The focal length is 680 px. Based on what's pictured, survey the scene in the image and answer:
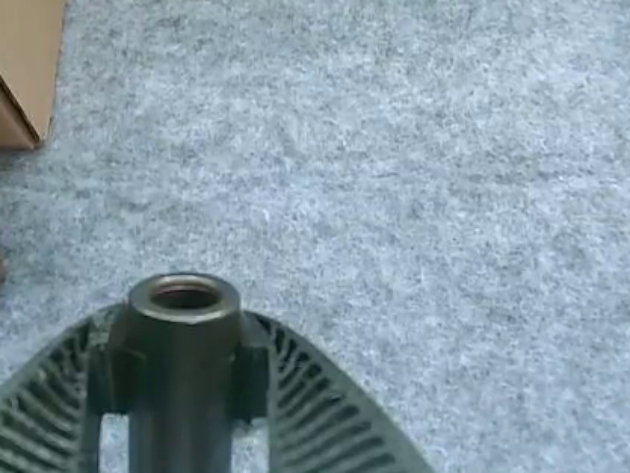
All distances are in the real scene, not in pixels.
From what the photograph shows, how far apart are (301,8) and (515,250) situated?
10.5 cm

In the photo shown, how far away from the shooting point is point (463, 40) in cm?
22.8

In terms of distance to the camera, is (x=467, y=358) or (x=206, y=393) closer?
(x=206, y=393)

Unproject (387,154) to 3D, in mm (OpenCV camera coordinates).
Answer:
(22, -25, 212)

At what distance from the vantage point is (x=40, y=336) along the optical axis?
188 millimetres

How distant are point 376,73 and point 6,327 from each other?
136 millimetres

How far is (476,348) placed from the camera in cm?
19.2

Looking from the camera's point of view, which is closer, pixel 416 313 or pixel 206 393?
pixel 206 393

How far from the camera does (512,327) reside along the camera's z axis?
194mm

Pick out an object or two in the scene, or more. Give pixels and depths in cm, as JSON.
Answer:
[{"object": "sleeve", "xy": [174, 390], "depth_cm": 11.2}]

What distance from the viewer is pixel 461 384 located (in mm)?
188

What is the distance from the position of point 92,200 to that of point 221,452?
0.360ft

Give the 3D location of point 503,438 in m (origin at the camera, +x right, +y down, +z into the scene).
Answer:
(0.047, 0.051, 0.184)

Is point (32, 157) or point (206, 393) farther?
point (32, 157)

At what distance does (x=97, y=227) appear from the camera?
0.20 meters

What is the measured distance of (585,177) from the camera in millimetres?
212

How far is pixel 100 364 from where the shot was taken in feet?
0.36

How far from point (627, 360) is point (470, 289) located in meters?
0.04
